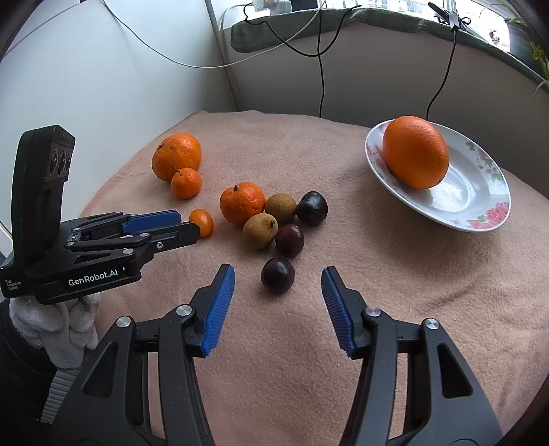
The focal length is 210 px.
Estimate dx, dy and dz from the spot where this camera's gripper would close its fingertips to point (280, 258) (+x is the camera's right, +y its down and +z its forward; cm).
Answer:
(0.2, -0.7, 1.5)

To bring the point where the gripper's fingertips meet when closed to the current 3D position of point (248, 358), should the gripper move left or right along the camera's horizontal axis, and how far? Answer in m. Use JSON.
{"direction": "left", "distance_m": 0.019}

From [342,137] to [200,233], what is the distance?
210 mm

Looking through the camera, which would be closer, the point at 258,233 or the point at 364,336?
the point at 364,336

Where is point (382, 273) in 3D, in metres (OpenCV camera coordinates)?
(0.079, 0.042, 0.139)

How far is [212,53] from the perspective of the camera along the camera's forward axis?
40.0 centimetres

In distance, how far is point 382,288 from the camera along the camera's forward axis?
5.16 inches

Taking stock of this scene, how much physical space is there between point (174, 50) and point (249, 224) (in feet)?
1.466

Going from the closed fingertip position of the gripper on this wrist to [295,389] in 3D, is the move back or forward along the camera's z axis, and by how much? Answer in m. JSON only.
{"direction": "back", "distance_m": 0.033}

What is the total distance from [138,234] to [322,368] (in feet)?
0.494

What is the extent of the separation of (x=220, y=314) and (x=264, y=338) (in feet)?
0.179

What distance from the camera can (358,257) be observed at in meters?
0.152

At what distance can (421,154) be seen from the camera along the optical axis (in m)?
0.140

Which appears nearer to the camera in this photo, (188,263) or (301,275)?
(301,275)

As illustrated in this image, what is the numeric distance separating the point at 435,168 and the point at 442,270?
0.278 ft

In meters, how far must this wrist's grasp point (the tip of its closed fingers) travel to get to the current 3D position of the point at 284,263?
0.012

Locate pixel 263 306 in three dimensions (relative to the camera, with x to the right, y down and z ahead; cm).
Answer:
(-0.8, 6.3, 13.8)

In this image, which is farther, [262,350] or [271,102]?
[271,102]

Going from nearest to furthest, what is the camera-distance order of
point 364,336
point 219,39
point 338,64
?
point 364,336 < point 338,64 < point 219,39

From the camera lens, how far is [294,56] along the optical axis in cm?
35.0

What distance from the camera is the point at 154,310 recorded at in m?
0.146

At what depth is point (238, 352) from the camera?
119 mm

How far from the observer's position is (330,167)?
0.713 ft

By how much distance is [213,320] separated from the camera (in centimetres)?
7.6

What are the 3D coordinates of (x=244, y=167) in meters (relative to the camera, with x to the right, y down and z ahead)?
(-0.038, -0.059, 0.249)

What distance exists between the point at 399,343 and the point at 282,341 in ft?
0.262

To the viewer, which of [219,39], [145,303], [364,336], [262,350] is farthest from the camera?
[219,39]
